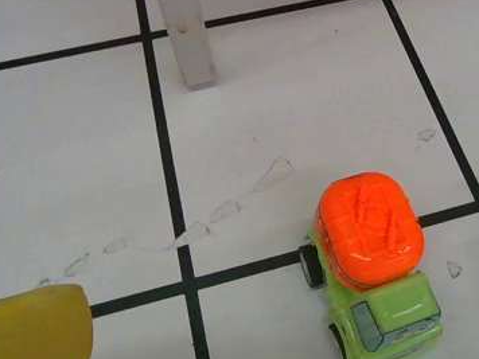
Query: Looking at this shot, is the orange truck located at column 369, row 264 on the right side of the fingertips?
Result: Yes.
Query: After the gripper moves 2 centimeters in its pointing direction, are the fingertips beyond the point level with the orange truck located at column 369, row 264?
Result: No.
